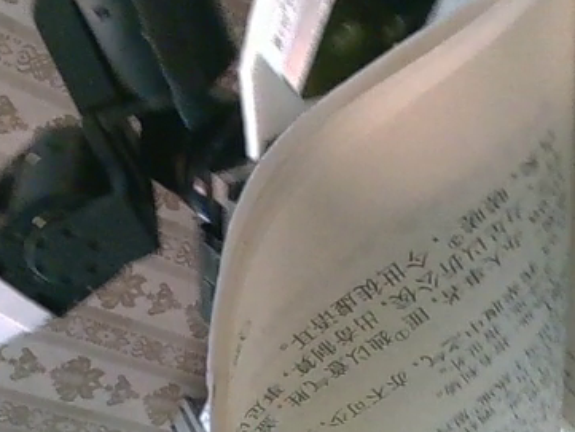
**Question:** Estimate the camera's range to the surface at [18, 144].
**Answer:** 27.2 in

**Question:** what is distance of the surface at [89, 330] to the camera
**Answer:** 30.7 in

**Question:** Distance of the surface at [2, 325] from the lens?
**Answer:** 11.2 in

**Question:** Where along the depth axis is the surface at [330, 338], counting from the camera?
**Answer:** 4.7 in

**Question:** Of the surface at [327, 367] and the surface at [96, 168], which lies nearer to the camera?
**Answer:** the surface at [327, 367]

